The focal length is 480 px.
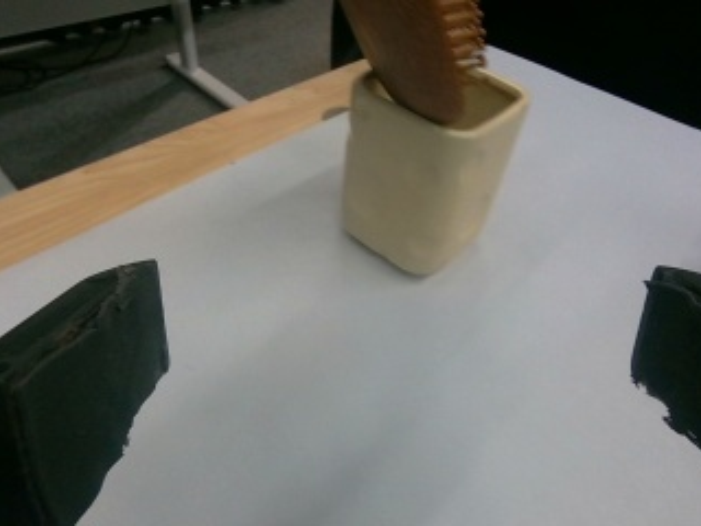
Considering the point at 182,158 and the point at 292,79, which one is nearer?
the point at 182,158

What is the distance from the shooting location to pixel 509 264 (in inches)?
12.90

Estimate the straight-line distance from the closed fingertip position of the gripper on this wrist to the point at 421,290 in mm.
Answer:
194

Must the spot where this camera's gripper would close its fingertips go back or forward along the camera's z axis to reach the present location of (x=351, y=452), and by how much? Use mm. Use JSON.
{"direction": "forward", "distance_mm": 115}

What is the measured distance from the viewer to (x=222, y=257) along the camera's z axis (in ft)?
1.013

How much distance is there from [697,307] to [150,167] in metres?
0.403

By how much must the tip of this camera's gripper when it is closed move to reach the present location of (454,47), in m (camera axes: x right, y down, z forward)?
(0.035, -0.103, 0.096)

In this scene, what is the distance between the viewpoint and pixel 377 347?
0.271 m

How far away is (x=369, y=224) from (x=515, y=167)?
0.590 ft

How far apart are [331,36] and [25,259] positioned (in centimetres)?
138.9

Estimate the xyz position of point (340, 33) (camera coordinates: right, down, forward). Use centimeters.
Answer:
(-3.0, -71.2, 147.6)

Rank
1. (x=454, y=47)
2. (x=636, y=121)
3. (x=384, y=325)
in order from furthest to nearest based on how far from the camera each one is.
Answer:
(x=636, y=121) > (x=384, y=325) > (x=454, y=47)

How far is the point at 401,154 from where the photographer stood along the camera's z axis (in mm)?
253

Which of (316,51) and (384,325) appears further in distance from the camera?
(316,51)

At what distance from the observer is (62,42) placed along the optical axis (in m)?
1.845

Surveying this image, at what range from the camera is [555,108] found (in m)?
0.492

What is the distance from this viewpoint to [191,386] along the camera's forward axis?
0.244 metres

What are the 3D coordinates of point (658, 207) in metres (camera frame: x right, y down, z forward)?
(0.256, -0.046, 0.390)

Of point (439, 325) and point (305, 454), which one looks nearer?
point (305, 454)

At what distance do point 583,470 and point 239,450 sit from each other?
0.168m

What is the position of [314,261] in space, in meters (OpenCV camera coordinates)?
(-0.024, -0.001, 0.314)

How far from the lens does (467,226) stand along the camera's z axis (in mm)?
297

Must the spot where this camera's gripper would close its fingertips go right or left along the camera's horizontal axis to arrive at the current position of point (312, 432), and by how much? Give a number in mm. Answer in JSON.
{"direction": "left", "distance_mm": 29}

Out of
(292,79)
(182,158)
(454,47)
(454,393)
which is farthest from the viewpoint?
(292,79)

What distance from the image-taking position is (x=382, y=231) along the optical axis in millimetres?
298

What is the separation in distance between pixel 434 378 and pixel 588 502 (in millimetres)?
91

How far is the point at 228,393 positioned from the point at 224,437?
0.023 m
